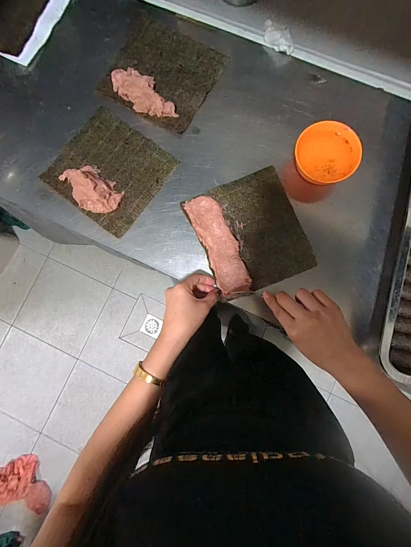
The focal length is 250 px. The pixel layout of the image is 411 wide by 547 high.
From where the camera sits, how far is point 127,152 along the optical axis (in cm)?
47.5

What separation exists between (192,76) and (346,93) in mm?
291

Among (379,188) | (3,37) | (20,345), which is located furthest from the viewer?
(20,345)

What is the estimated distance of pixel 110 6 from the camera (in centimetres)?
50.9

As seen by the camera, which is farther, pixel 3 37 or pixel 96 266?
pixel 96 266

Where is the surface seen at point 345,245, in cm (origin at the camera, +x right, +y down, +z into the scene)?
(24.8, -5.0, 44.0)

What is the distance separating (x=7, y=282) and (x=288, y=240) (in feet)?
4.723

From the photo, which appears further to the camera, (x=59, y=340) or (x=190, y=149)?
(x=59, y=340)

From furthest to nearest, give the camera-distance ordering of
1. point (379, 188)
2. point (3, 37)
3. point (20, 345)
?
point (20, 345) → point (3, 37) → point (379, 188)

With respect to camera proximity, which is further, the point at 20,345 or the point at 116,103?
the point at 20,345

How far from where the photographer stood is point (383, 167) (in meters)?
0.440

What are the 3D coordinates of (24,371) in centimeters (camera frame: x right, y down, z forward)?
(-92.0, 49.8, 126.2)

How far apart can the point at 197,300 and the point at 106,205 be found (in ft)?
0.795

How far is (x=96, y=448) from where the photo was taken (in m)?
0.296

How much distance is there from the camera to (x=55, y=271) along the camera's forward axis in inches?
51.45

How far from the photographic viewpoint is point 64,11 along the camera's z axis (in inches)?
19.46

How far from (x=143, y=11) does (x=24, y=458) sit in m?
1.760

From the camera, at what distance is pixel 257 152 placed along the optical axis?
46.9 centimetres

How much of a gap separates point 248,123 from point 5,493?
1.773 m

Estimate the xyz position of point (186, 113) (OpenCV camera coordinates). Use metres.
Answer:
(-0.035, -0.305, 0.471)

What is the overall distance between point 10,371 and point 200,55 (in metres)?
1.562

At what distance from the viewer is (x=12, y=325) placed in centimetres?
126.7

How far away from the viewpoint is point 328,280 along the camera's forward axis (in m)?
0.431
